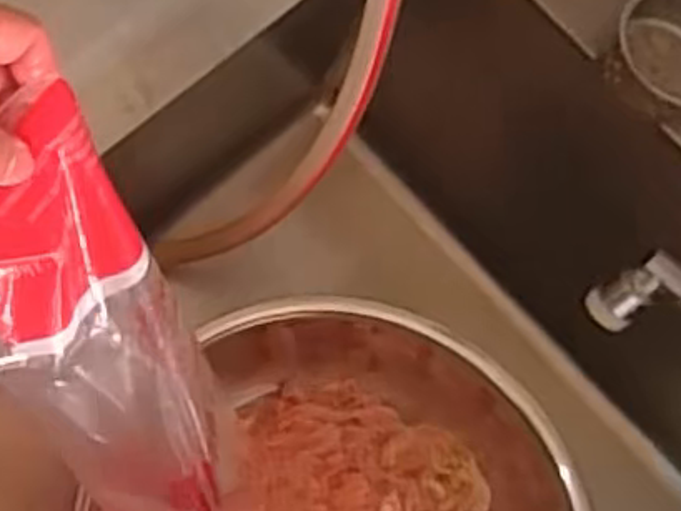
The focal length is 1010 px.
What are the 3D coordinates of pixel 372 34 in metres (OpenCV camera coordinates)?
(0.014, -0.138, 0.668)

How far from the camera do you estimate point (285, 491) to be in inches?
31.33

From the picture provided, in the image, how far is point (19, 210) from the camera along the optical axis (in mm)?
412

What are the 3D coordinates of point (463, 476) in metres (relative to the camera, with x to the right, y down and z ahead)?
(0.088, 0.173, 0.831)

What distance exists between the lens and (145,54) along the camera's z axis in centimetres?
58.7

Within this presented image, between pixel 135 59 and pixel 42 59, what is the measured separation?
0.18 metres

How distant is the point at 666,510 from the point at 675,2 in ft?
1.37

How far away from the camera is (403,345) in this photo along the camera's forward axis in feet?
2.84

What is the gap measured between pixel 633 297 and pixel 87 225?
1.012 ft

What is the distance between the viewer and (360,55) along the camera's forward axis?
0.68 m

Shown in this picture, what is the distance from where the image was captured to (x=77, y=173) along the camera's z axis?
42.6 cm

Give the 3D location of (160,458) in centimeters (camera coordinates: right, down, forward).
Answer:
(-8.6, 9.8, 47.8)

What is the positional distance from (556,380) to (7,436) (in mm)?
448

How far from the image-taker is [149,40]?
593 millimetres

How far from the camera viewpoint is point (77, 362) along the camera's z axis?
46.4cm

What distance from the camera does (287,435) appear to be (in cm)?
80.6
